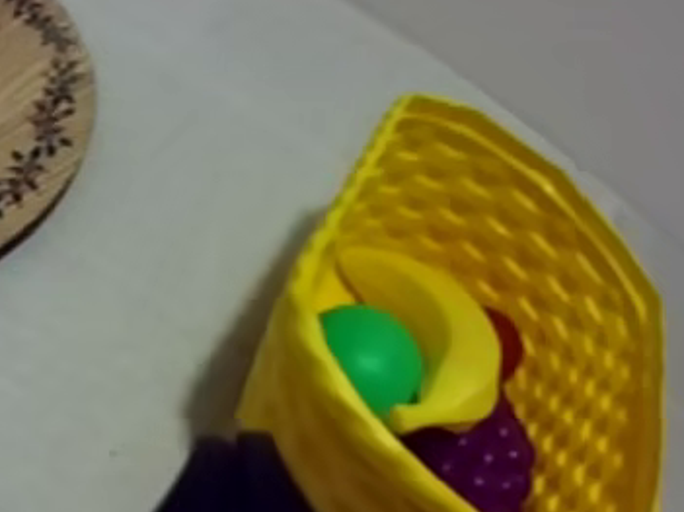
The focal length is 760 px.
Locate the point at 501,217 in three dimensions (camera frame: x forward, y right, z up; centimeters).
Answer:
(40.0, 8.6, 2.1)

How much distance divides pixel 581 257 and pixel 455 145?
0.092m

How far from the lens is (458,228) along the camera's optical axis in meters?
0.411

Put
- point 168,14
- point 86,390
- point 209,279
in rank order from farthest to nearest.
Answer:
1. point 168,14
2. point 209,279
3. point 86,390

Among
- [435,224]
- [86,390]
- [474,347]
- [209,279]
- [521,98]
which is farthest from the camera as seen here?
[521,98]

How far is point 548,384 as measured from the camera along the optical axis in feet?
1.301

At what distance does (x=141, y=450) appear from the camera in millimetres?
286

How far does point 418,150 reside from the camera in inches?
14.67

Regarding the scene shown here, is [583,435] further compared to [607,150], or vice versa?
[607,150]

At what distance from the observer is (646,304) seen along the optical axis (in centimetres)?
37.2

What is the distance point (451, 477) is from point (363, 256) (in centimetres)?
13.8

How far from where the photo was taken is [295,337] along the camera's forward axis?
22.8cm

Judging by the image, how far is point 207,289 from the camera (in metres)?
0.352

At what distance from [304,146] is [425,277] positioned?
12.8cm

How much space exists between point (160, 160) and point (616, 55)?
0.397 meters

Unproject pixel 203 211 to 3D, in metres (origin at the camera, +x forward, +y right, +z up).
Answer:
(0.381, -0.070, 0.023)

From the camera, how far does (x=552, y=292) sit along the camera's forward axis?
0.406 metres

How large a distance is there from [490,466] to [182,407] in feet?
0.438

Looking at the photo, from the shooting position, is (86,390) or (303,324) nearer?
(303,324)

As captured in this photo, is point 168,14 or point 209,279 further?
point 168,14

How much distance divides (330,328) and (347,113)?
22.7cm

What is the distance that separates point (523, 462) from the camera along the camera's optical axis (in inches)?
12.79

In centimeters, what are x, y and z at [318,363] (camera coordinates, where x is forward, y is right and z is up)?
(22.2, -0.7, -3.2)
